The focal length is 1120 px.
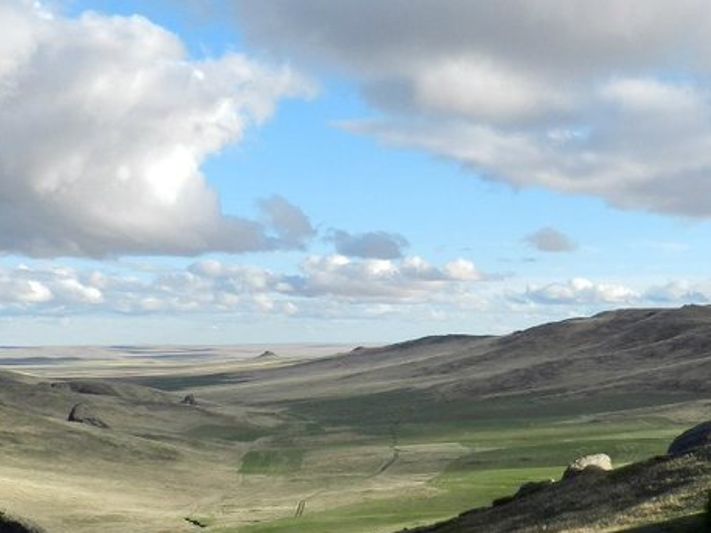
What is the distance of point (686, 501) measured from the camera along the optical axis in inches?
2483

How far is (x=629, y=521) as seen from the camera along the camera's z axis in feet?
201

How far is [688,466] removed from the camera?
7008 centimetres

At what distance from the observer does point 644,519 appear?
200 ft

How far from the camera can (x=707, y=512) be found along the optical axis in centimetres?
5311

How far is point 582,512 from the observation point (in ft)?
223

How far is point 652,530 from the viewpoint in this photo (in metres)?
57.5
